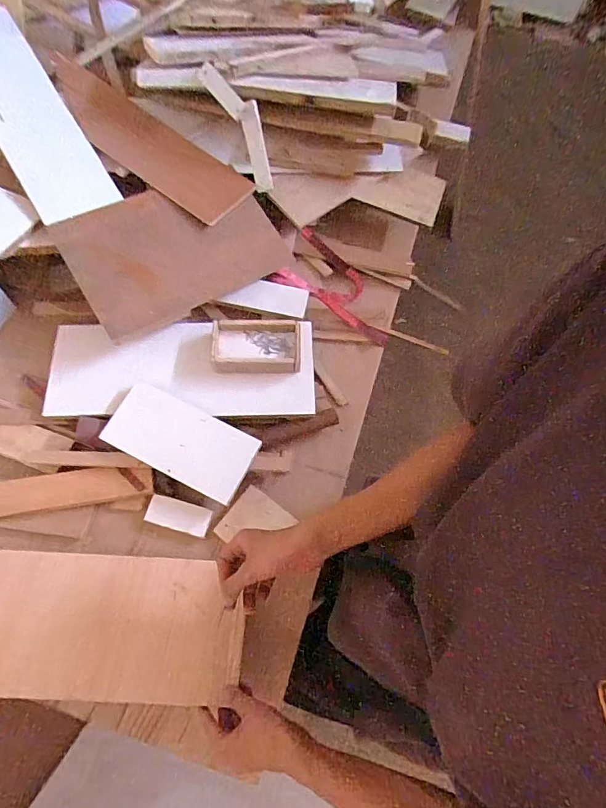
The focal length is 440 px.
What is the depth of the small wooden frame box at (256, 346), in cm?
73.7
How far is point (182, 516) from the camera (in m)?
0.683
